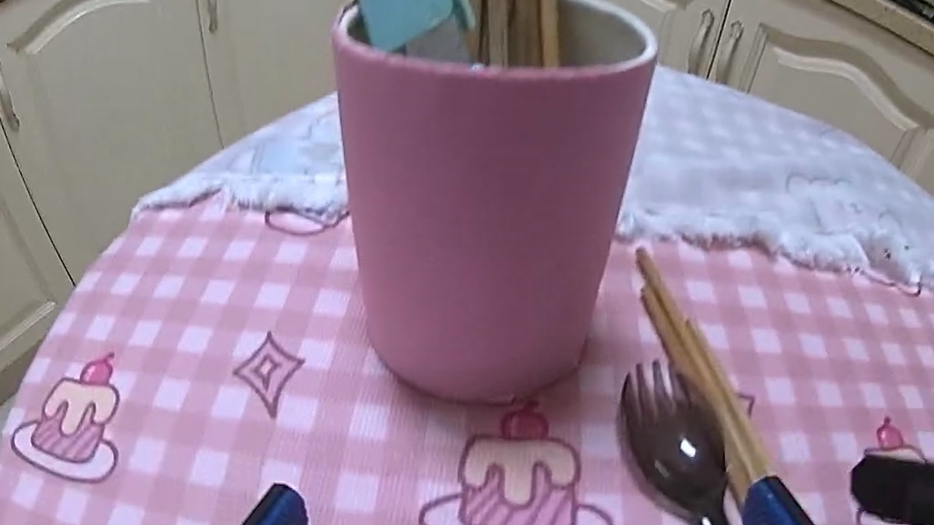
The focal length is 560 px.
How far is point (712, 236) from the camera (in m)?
0.241
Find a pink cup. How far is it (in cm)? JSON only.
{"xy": [484, 181], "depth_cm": 11.6}
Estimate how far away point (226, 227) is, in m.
0.219
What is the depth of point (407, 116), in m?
0.107
